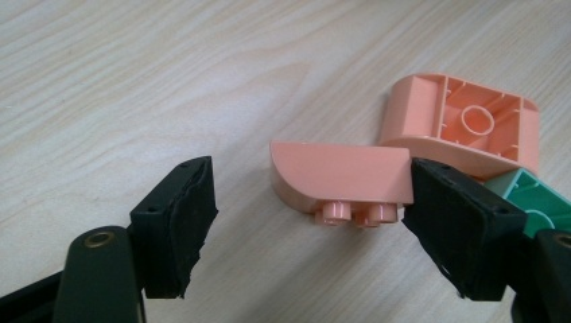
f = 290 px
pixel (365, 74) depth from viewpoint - 5.7 inches
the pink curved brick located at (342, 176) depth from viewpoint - 3.4 inches
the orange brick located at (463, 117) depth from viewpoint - 4.7 inches
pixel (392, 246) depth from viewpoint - 4.7 inches
